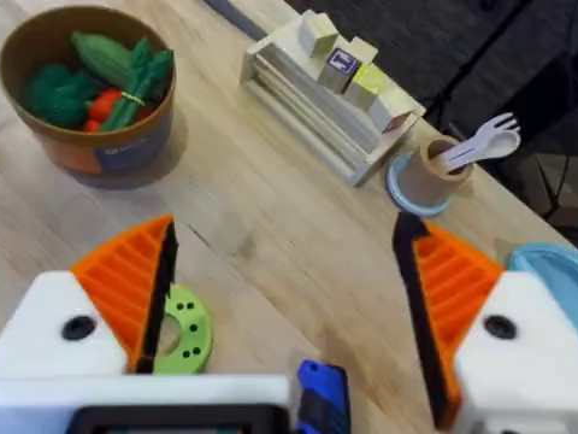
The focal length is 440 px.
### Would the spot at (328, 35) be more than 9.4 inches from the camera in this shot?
yes

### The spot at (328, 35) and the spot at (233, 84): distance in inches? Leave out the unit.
4.8

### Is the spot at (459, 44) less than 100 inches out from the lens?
yes

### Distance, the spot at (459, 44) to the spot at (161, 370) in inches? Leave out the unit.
80.7

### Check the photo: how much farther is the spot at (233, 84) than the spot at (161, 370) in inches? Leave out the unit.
6.1

